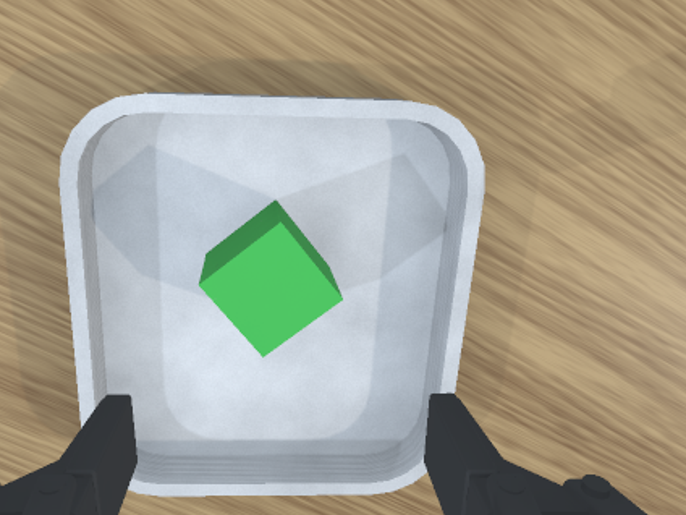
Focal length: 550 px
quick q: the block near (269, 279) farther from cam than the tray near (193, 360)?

No

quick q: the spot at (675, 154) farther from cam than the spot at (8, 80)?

Yes

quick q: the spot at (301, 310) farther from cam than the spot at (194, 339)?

No

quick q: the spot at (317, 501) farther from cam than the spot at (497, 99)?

Yes

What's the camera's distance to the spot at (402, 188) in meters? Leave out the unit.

0.228

